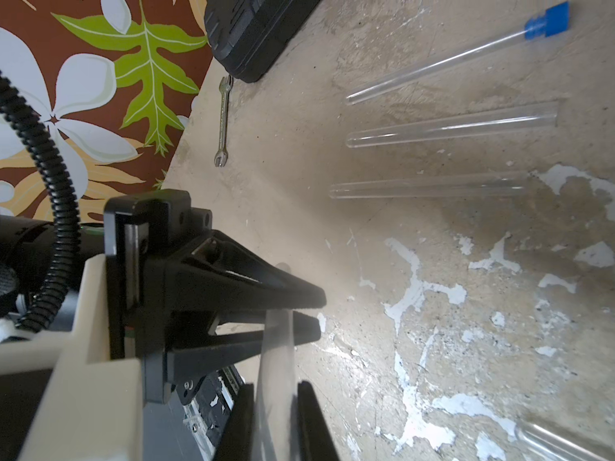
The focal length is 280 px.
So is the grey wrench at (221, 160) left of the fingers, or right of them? left
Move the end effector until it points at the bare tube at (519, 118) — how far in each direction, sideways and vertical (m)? 0.169 metres to the right / 0.076 metres up
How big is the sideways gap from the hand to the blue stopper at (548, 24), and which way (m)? 0.182 metres to the right
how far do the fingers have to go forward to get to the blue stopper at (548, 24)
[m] 0.161 metres
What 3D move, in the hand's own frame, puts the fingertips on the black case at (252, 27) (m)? 0.026 metres to the left / 0.159 metres up / 0.349 metres forward
